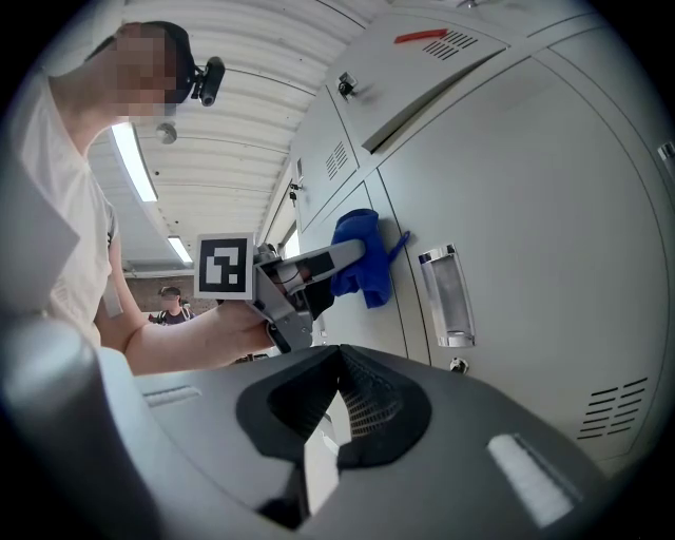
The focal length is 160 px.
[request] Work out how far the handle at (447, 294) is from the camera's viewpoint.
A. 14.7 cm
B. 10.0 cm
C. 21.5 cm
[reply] A. 14.7 cm
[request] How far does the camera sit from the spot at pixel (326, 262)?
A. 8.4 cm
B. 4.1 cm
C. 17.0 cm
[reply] C. 17.0 cm
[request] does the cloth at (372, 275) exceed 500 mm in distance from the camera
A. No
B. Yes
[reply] A. No
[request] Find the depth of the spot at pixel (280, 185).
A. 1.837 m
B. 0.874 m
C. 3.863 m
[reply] A. 1.837 m
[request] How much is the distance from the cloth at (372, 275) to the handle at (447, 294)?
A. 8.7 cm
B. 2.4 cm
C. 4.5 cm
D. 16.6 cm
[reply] A. 8.7 cm
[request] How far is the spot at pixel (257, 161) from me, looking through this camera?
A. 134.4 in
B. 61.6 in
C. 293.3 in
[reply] B. 61.6 in
